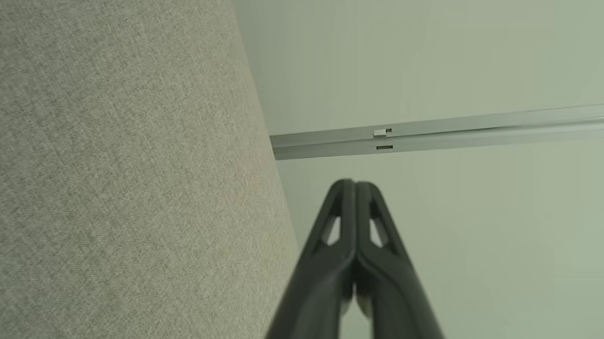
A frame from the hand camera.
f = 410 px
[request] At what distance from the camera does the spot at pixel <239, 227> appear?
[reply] around 0.340 meters
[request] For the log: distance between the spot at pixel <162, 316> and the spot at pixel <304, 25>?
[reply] around 0.557 meters
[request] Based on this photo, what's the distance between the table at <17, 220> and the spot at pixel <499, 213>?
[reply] around 0.804 meters
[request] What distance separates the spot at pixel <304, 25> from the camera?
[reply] around 0.682 meters
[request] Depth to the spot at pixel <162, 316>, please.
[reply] around 0.239 meters
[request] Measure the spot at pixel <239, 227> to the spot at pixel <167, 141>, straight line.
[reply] around 0.112 meters
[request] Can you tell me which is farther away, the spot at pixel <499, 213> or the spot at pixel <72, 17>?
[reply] the spot at pixel <499, 213>
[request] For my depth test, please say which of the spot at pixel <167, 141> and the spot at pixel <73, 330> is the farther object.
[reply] the spot at pixel <167, 141>
